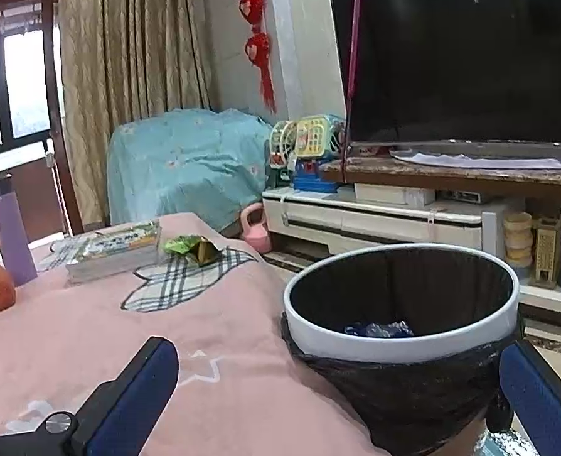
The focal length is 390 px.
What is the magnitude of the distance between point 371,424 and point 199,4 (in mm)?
3106

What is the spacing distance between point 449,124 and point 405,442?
1.237 meters

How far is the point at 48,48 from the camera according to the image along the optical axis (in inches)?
84.94

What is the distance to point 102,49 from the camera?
224.0 centimetres

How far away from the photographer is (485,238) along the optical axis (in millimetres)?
1039

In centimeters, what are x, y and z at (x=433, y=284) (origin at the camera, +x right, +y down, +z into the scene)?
(16.4, 6.1, 39.0)

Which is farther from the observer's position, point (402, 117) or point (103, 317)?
point (402, 117)

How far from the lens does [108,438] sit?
0.072 meters

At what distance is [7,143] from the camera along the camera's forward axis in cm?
311.4

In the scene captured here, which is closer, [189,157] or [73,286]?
[73,286]

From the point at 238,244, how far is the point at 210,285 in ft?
0.575

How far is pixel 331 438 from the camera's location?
206 millimetres

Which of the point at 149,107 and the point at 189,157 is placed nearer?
the point at 189,157

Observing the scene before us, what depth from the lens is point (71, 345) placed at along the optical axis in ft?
1.193

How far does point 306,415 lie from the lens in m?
0.229

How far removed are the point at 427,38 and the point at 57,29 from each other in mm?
2411

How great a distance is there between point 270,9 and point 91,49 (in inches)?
49.71

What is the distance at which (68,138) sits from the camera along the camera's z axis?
226.3 centimetres

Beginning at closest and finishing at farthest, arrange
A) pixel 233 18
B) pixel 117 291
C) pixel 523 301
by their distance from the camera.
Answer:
pixel 117 291
pixel 523 301
pixel 233 18

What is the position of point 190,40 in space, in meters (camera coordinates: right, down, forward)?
(-0.715, -1.393, 2.615)

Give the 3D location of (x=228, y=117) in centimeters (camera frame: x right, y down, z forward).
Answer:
(-32.7, -65.9, 225.5)

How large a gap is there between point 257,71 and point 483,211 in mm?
1696

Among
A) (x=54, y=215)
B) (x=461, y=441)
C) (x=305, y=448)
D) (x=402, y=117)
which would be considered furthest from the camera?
(x=54, y=215)
